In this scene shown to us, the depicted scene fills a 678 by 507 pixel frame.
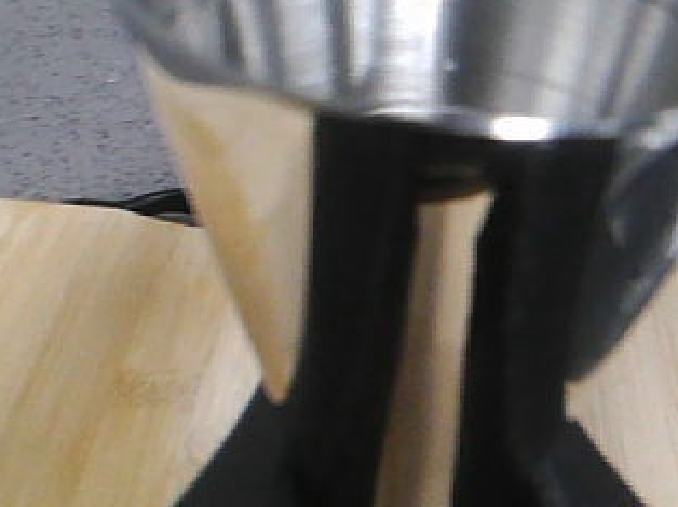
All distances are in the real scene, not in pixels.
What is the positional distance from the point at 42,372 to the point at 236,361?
0.154ft

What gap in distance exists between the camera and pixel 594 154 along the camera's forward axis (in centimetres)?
6.4

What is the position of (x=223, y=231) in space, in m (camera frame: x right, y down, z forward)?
(-0.009, -0.002, 0.082)

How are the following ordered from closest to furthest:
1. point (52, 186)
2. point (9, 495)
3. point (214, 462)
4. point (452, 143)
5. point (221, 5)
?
point (452, 143) < point (214, 462) < point (221, 5) < point (9, 495) < point (52, 186)

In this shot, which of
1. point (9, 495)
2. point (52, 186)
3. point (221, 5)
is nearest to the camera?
point (221, 5)

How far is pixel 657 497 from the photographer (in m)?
0.251

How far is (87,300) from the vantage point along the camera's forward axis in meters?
0.294

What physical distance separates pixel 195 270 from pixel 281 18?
0.194 meters

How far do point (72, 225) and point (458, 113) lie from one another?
0.213 meters

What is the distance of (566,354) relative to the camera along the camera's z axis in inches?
3.04

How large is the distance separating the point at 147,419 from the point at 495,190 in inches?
8.24

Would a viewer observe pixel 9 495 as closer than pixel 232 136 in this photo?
No

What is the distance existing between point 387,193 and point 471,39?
0.063 m

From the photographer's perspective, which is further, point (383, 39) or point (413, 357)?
point (383, 39)

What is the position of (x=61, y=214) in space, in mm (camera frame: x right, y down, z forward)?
(-82, -12, 324)

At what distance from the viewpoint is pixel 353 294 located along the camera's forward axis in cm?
7.3

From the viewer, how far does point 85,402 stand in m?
0.266

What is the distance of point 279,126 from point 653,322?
252 millimetres

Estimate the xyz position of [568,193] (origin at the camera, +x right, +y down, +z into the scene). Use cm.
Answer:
(1.4, -0.4, 6.6)

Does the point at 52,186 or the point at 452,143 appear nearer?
the point at 452,143

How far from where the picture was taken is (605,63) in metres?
0.117

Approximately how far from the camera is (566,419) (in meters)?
0.090

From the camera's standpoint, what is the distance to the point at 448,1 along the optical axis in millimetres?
122
